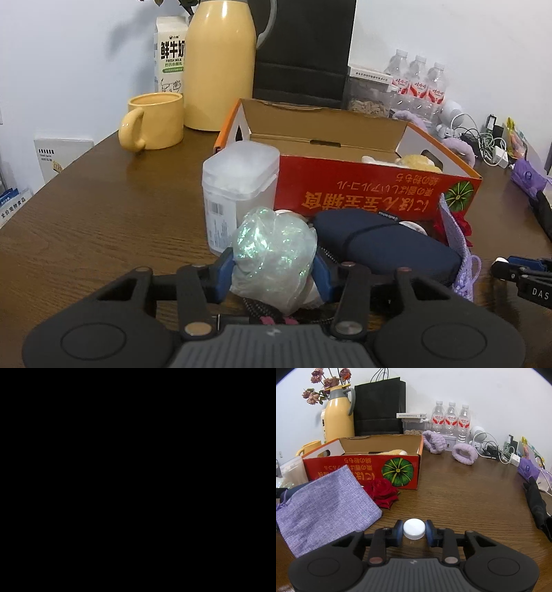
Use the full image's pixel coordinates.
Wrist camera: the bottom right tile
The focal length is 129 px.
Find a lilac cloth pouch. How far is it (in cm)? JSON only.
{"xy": [323, 504], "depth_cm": 13.9}
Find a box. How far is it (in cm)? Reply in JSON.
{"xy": [358, 466], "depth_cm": 22.5}
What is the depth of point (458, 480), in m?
0.29
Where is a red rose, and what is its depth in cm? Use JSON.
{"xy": [383, 490], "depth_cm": 19.7}
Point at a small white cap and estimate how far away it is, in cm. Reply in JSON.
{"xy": [414, 527], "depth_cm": 12.0}
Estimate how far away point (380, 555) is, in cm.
6.0
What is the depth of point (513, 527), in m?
0.17
